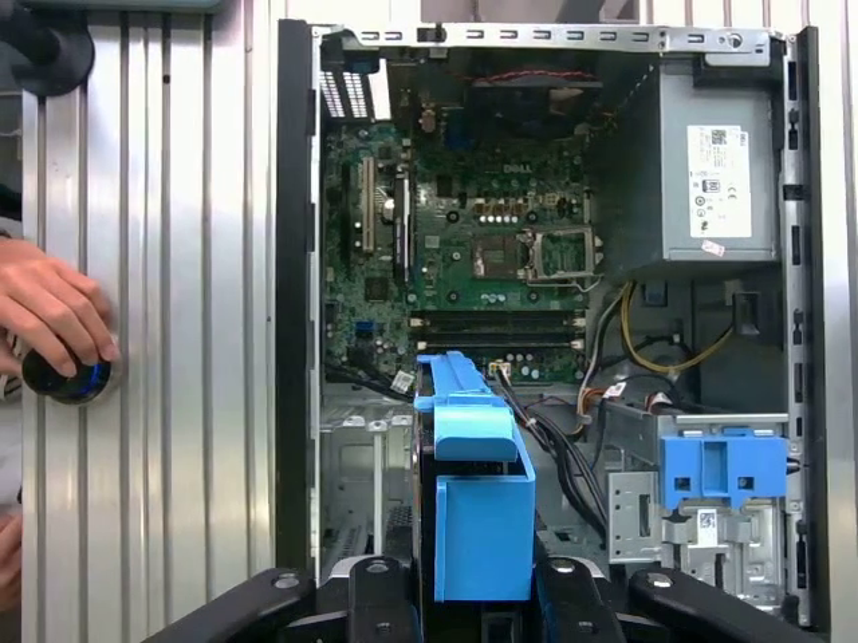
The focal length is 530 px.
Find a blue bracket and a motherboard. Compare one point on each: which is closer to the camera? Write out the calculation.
Blue bracket: pixel (738, 465), depth ≈ 34.5 cm
Motherboard: pixel (463, 248), depth ≈ 49.9 cm
Comparison: 34.5 < 49.9
Closer to the camera: blue bracket
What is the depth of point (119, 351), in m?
0.506
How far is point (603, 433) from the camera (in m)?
0.446
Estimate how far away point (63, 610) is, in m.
0.499
